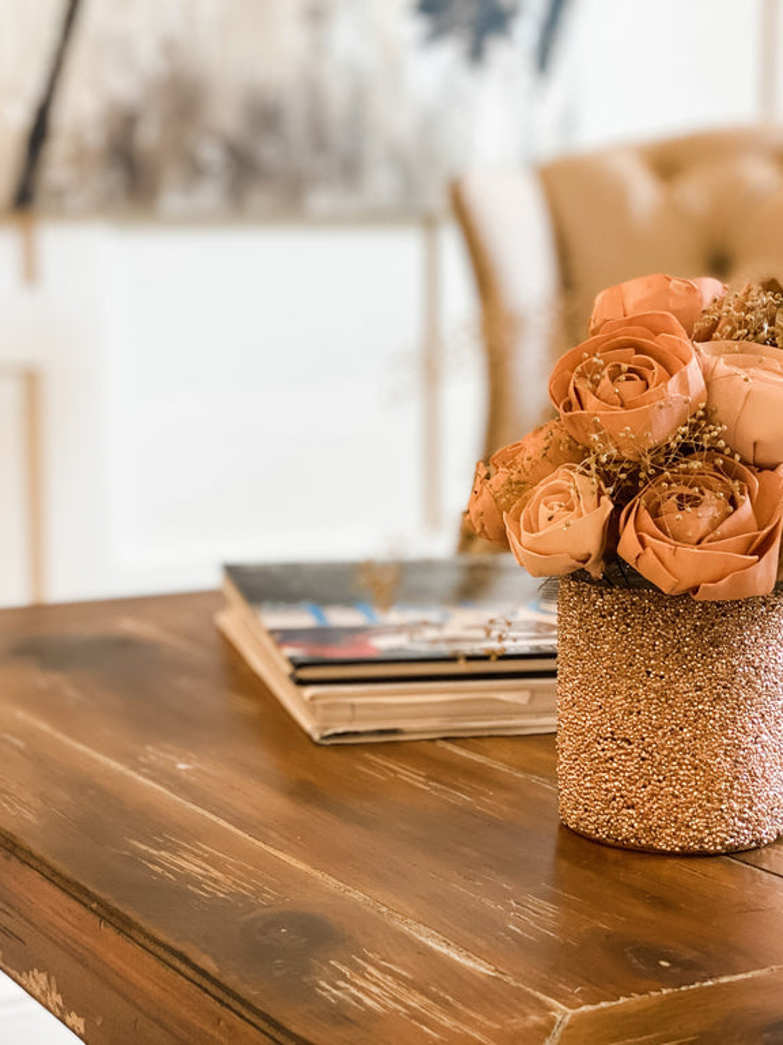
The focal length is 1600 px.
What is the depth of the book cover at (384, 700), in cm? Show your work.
Edge pixels: (215, 625), (555, 704)
Physical size ~ 20.0 cm
Apparent size = sqrt((555 - 215)**2 + (704 - 625)**2) = 349 px
Depth = focal length * physical size / apparent size = 1600 * 20.0 / 349 = 91.7 cm
